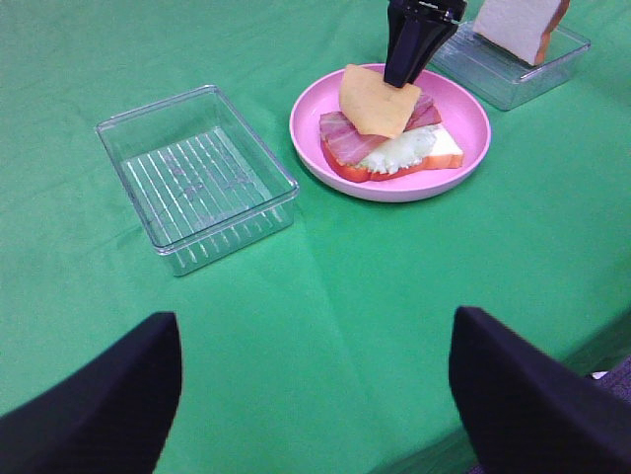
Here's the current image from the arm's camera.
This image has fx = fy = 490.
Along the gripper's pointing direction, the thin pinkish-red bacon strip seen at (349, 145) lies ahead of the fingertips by 38.8 centimetres.
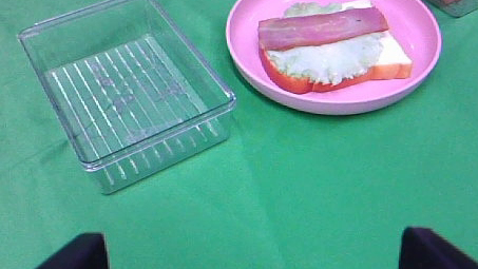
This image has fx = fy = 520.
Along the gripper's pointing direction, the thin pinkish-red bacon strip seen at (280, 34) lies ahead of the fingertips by 41.4 centimetres.
